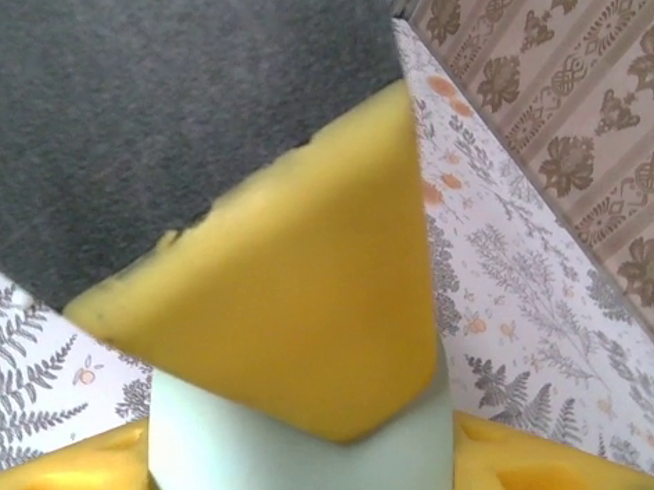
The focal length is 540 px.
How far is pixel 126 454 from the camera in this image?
7.5 centimetres

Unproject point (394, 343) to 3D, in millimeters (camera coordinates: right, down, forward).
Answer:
(7, 11, 61)

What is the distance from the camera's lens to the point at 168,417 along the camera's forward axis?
7.3 centimetres

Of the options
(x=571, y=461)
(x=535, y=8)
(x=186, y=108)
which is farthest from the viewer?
(x=535, y=8)

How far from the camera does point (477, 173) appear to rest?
0.57 meters

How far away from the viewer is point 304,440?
0.241 ft

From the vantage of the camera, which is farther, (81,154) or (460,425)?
(460,425)

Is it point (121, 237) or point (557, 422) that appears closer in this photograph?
point (121, 237)

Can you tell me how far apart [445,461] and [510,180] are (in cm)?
54.3

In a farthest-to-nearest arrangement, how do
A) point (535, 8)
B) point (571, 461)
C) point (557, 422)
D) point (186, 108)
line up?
1. point (535, 8)
2. point (557, 422)
3. point (571, 461)
4. point (186, 108)

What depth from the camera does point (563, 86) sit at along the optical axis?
23.54 inches

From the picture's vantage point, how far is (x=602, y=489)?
6.7 centimetres

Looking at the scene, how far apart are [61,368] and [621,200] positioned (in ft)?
1.71

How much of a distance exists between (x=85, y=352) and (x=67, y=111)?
0.30 m

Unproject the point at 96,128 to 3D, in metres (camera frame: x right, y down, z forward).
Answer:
(-0.020, -0.010, 0.046)

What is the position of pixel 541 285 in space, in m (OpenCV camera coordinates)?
(0.188, 0.036, 0.489)

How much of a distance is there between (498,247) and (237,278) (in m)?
0.48

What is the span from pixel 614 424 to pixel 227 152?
456 millimetres

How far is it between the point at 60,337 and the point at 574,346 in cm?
38.8

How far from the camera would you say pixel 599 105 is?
564 mm

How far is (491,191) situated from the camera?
1.815ft

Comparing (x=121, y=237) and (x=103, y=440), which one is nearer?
(x=121, y=237)

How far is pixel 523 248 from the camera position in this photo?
0.51 metres
